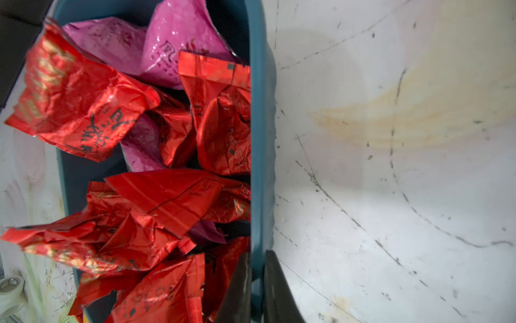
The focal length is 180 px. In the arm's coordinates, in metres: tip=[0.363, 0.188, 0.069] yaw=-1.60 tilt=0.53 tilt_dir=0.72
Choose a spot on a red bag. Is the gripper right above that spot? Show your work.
Red bag: pixel (215, 81)
Spot straight below the gripper: (281, 220)
Error right in the image: about -0.030 m
Error up in the image: about 0.091 m
Image right, in the arm's axes = (cos(yaw), sin(yaw)) = (cos(-1.60), sin(-1.60)) = (-0.029, -1.000)
Image up, in the arm's axes = (-sin(yaw), cos(yaw)) = (1.000, -0.029)
Move = error right * image right + error up * image up = -0.030 * (-0.029, -1.000) + 0.091 * (1.000, -0.029) = (0.092, 0.027) m
New position = tip + move = (0.363, 0.188) + (0.092, 0.027) = (0.455, 0.215) m
Distance to move = sqrt(0.092^2 + 0.027^2) = 0.096 m
Lined up (within 0.02 m)? 0.096 >= 0.02, so no
